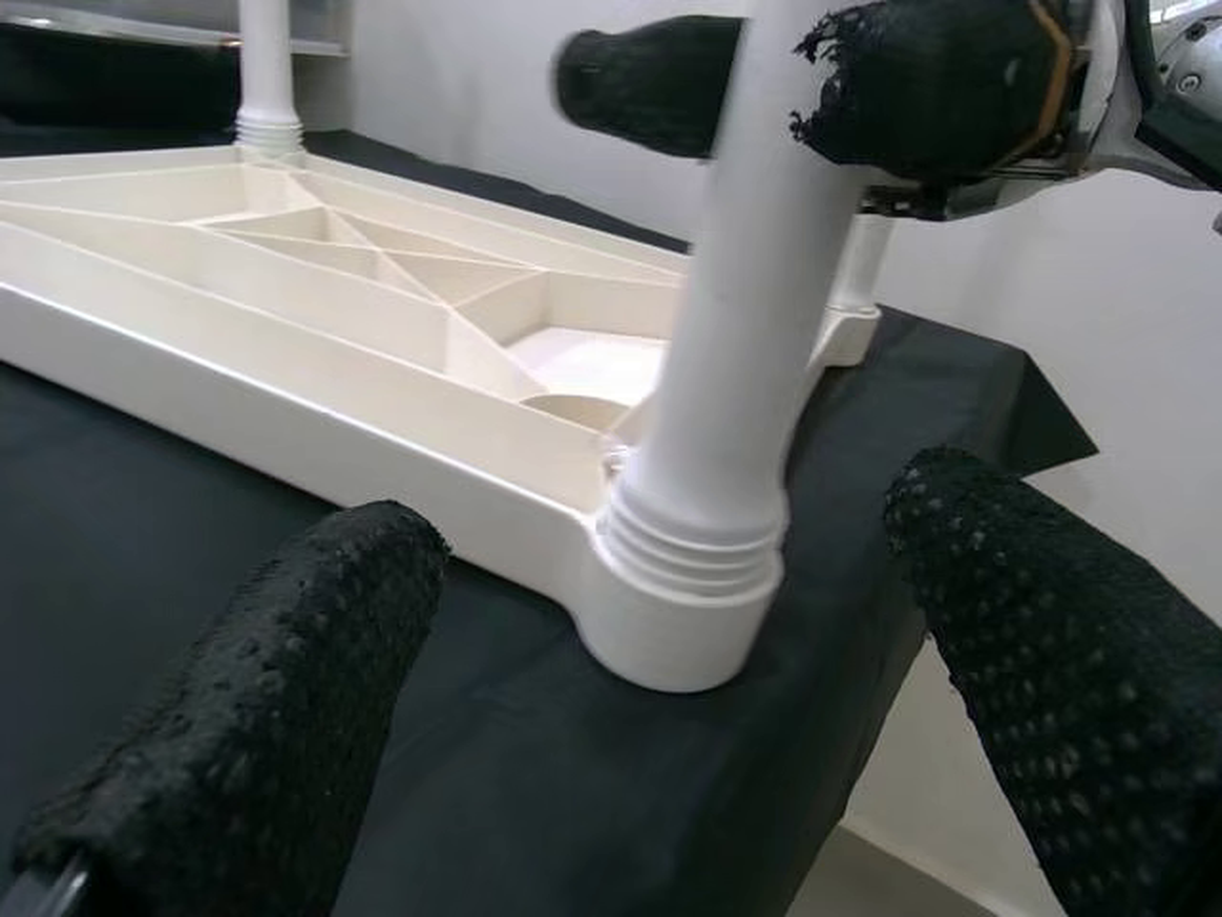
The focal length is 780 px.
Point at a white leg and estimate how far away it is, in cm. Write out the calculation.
Position in the image: (270, 125)
Opposite edges: (241, 78), (291, 78)
Span in pixels = 291 - 241 = 50 px
True span ≈ 3.7 cm
Distance from the camera = focal length * true span / span in pixels = 780 * 3.7 / 50 = 57.7 cm
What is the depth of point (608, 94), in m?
0.189
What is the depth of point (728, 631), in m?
0.237
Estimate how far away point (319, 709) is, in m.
0.067
